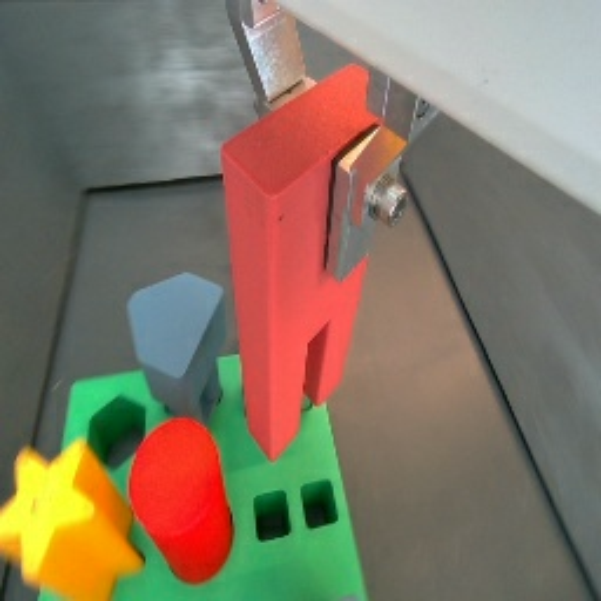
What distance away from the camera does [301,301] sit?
0.149 m

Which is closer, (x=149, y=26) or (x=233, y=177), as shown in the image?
(x=233, y=177)

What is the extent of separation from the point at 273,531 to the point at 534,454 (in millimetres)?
273

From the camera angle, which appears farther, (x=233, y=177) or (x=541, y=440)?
(x=541, y=440)

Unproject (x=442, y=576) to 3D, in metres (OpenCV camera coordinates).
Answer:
(0.132, 0.182, 0.322)

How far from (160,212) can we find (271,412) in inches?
16.23

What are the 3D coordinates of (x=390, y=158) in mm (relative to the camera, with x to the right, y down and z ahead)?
(32, -35, 120)

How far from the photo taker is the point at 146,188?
1.811 ft

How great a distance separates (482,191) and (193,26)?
0.455 meters

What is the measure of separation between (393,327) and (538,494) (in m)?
0.194

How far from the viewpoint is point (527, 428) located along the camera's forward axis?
1.267 feet

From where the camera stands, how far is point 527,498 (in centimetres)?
36.0

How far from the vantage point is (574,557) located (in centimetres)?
33.6

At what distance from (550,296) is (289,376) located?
0.373 meters

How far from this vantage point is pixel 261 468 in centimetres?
31.0

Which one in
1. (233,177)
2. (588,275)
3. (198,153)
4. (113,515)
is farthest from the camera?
(198,153)

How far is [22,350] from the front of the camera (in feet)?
1.230

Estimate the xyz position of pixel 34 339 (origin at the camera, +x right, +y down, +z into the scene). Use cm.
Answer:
(-27.7, 2.9, 38.9)

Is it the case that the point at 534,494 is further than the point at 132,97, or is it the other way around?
the point at 132,97

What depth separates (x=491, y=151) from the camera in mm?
514

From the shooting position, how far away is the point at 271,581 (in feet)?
0.886

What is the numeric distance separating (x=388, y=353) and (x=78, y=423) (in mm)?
324

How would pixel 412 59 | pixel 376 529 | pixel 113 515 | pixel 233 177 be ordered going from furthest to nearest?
pixel 376 529, pixel 113 515, pixel 233 177, pixel 412 59
